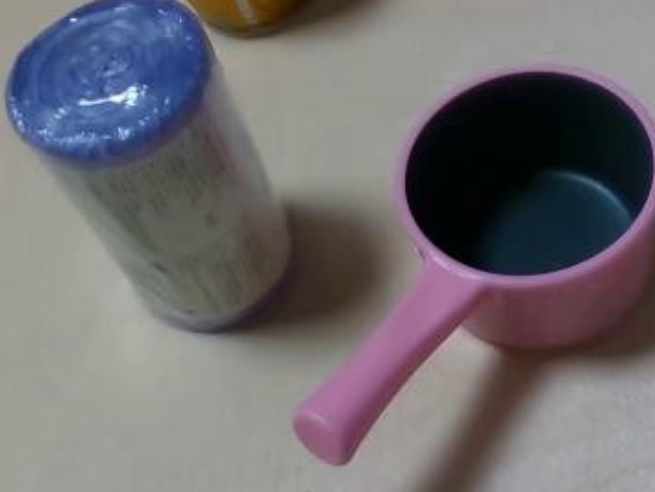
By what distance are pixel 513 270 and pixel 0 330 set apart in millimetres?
199

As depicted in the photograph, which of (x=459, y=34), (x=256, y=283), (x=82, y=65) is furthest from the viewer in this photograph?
(x=459, y=34)

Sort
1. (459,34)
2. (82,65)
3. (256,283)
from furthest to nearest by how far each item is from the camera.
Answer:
(459,34) > (256,283) > (82,65)

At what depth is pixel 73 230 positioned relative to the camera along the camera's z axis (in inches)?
18.12

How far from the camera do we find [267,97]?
479 mm

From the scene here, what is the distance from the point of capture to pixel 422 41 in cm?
47.8

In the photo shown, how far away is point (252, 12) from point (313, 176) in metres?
0.086

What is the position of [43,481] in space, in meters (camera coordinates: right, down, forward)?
(-0.100, 0.083, 0.394)

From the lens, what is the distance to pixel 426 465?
1.195 feet

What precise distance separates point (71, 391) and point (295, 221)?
0.106 metres

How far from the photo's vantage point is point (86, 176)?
1.095ft

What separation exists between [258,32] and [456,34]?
0.290 ft

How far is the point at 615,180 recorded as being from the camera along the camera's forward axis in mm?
392

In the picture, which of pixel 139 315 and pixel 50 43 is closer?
pixel 50 43

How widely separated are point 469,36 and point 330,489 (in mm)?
207

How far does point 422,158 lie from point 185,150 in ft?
0.270

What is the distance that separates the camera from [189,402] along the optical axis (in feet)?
1.311

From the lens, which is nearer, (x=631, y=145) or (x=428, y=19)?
(x=631, y=145)

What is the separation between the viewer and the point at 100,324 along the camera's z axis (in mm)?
429

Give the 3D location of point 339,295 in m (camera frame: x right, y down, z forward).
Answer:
(0.004, 0.018, 0.412)

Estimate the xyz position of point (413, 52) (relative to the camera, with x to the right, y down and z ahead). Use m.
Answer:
(0.036, -0.081, 0.475)

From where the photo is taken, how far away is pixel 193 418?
1.297ft

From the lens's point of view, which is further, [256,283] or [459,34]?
[459,34]
